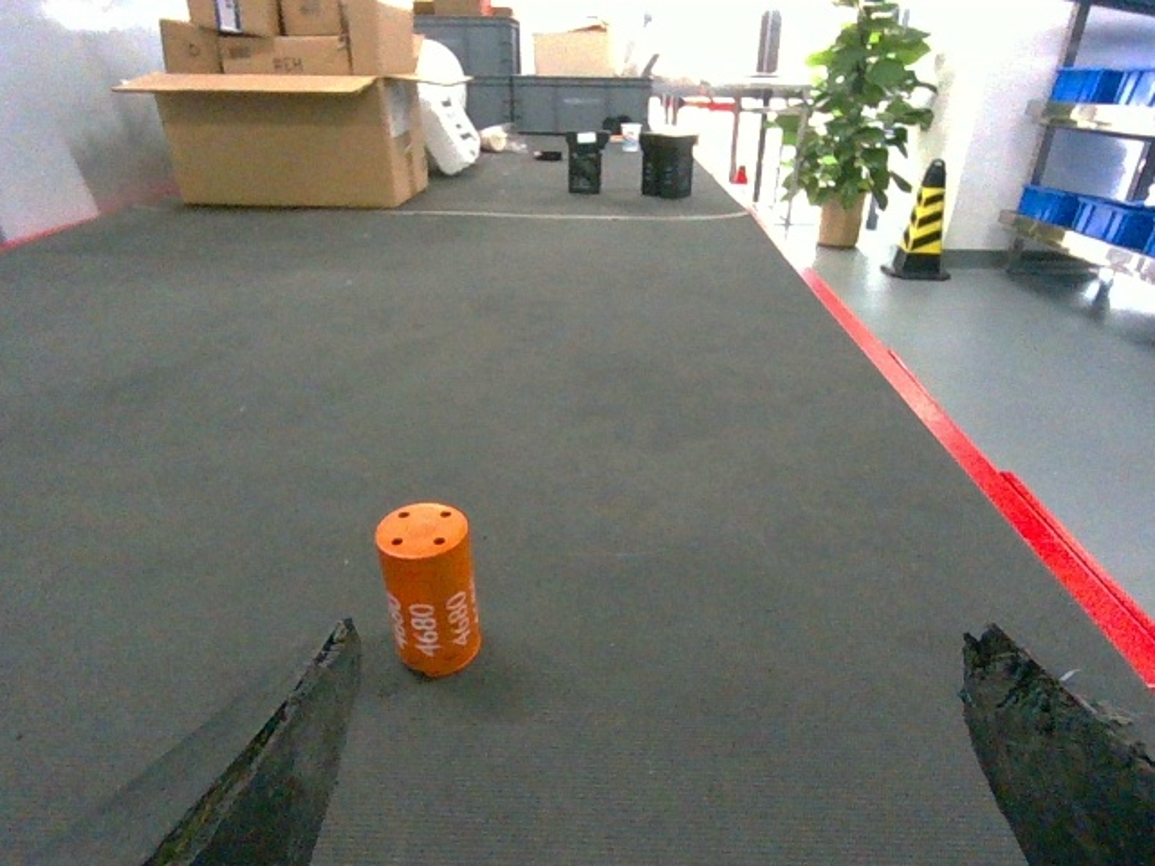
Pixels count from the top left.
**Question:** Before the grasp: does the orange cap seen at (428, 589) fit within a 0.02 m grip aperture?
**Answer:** nope

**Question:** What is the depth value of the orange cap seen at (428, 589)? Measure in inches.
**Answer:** 13.4 in

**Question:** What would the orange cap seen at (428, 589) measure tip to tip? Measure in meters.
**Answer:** 0.089 m

